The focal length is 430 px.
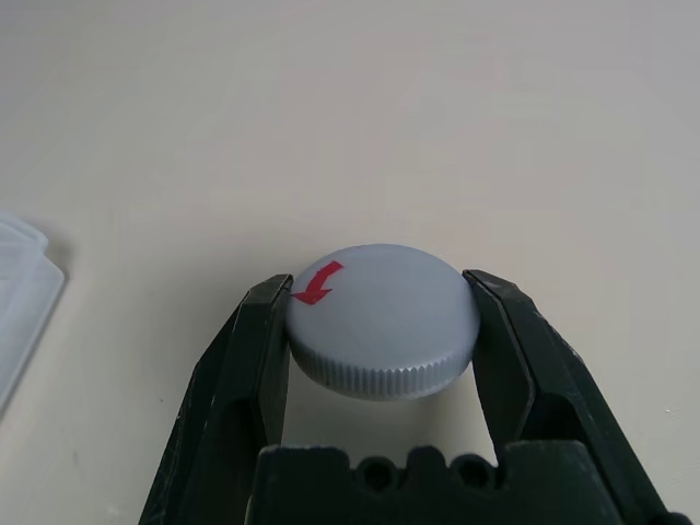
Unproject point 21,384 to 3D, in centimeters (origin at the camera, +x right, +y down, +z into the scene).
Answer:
(-10.9, 4.2, 14.6)

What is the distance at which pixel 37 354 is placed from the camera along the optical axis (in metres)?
0.151

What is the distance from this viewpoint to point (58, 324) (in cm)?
15.7

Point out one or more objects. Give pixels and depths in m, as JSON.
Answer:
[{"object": "round grey cap", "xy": [381, 316], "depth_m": 0.103}]

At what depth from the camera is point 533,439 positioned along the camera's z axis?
0.270 feet

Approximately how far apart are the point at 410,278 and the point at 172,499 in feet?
0.241

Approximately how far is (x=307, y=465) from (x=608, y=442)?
0.153 ft

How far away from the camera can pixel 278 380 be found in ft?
0.312

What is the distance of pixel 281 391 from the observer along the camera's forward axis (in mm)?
98

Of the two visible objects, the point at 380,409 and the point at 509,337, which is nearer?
the point at 509,337

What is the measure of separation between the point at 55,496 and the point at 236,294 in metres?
0.077

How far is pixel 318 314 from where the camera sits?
0.105m

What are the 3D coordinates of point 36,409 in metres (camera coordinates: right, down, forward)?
(-0.100, 0.048, 0.140)

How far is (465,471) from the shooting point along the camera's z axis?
0.205 ft

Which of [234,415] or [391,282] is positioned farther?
[391,282]

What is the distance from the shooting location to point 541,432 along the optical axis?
0.080 meters

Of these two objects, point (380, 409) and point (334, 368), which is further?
point (380, 409)
